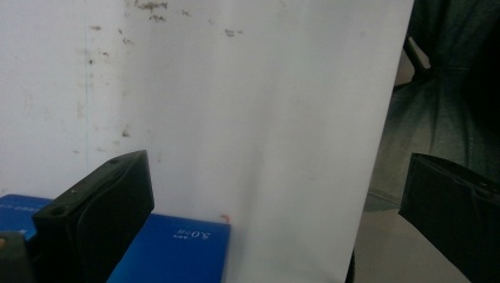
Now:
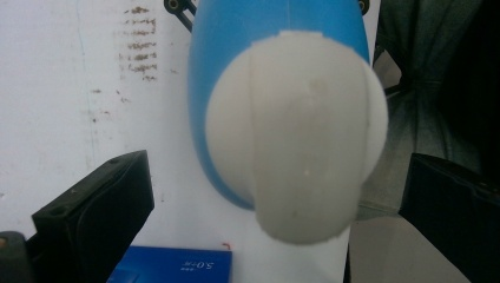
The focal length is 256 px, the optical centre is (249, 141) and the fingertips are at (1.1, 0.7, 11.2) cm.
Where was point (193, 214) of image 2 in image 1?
[192, 179]
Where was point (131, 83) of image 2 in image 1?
[136, 22]
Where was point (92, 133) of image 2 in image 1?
[87, 77]
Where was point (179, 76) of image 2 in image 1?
[191, 19]
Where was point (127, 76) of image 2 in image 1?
[133, 13]
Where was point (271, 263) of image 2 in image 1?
[272, 242]
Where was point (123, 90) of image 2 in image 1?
[126, 29]
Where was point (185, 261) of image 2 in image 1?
[179, 229]
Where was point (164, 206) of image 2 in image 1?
[160, 167]
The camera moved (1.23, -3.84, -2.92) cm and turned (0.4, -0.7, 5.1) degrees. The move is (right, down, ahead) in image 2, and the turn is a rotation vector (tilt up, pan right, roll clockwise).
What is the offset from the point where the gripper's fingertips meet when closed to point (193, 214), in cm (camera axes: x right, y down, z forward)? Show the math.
Match in image 1: (192, 179)
Lens distortion: small
Corrected for the turn = (192, 179) rotated by (-0.4, 0.7, -5.1) degrees = (199, 185)
Parallax in y = 185 − 214 = -29 px
Pixels from centre = 185 − 141 = 44 px
Depth = (focal length × move down − pixels from centre × move ahead) ÷ parallax = (256 × (-3.84) − 44 × (-2.92)) ÷ (-29) = (-983.04 − (-128.48)) ÷ (-29) = -854.56 ÷ (-29) = 29.5 cm
Right of the camera = (x − centre x) × depth ÷ focal length = (193 − 249) × 29.5 ÷ 256 = -6.5 cm
Down from the camera = (y − centre y) × depth ÷ focal length = (214 − 141) × 29.5 ÷ 256 = 8.4 cm
Offset = (right, down, depth) − fingertips = (-6.5, 8.4, 29.5) − (1.1, 0.7, 11.2) = (-7.6, 7.7, 18.3) cm
Between the fingers? no
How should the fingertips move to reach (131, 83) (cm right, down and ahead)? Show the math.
Match in image 1: (136, 22)
Lens distortion: small
Corrected for the turn = (136, 22) rotated by (-0.4, 0.7, -5.1) degrees = (130, 35)
Parallax in y = 35 − 83 = -48 px
Pixels from centre = 35 − 141 = -106 px
Depth = (focal length × move down − pixels from centre × move ahead) ÷ parallax = (256 × (-3.84) − (-106) × (-2.92)) ÷ (-48) = (-983.04 − 309.52) ÷ (-48) = -1292.56 ÷ (-48) = 26.9 cm
Right of the camera = (x − centre x) × depth ÷ focal length = (131 − 249) × 26.9 ÷ 256 = -12.4 cm
Down from the camera = (y − centre y) × depth ÷ focal length = (83 − 141) × 26.9 ÷ 256 = -6.1 cm
Offset = (right, down, depth) − fingertips = (-12.4, -6.1, 26.9) − (1.1, 0.7, 11.2) = (-13.5, -6.8, 15.7) cm
Between the fingers? no
